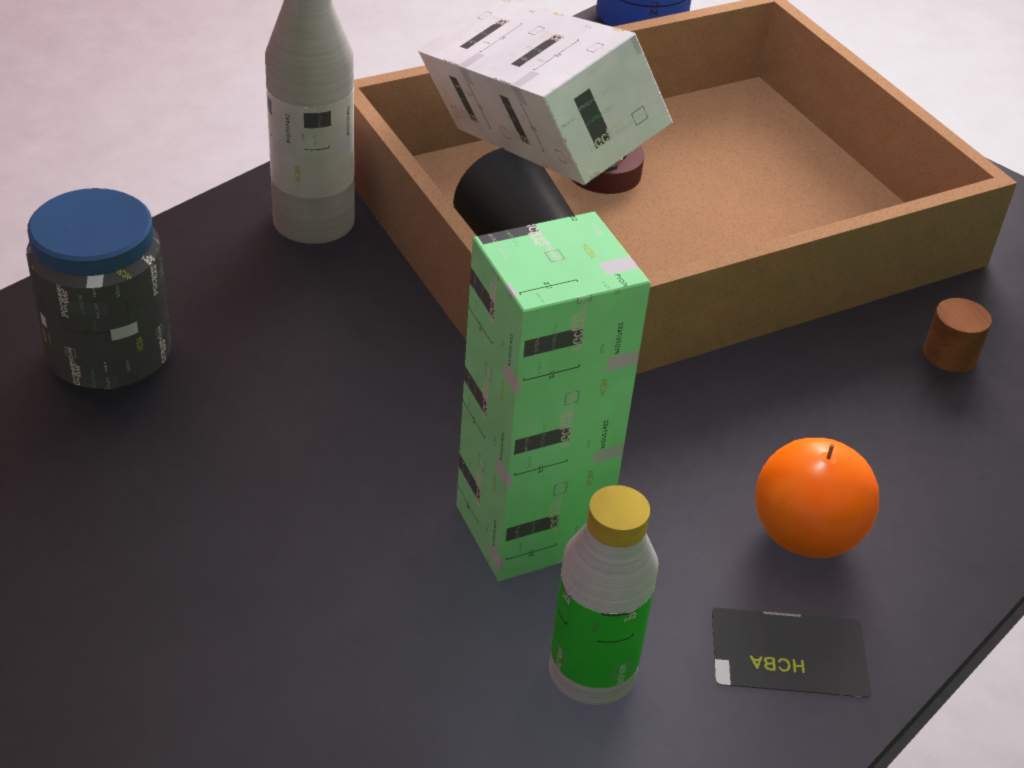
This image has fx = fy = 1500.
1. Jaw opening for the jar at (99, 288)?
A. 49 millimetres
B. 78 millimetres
B
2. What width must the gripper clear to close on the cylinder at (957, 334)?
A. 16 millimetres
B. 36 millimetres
B
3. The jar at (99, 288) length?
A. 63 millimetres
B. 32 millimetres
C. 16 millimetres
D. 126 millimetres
D
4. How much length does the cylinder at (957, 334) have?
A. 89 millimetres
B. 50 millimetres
B
